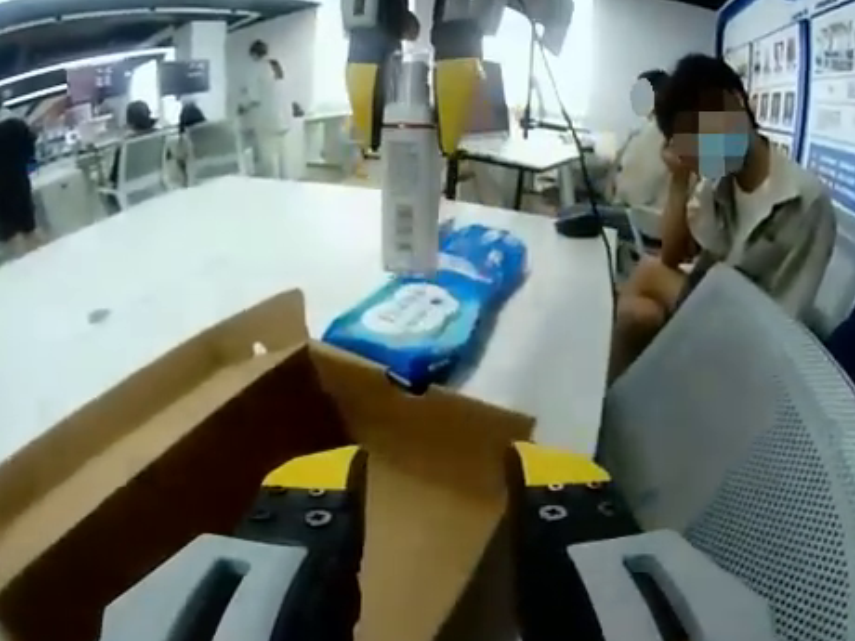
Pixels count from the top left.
The range from the camera to the white bottle is 19.7 centimetres.
The distance from the camera to the blue soft pack is 35.9 centimetres.
A grasp on the white bottle requires a jaw opening of about 3.1 centimetres.
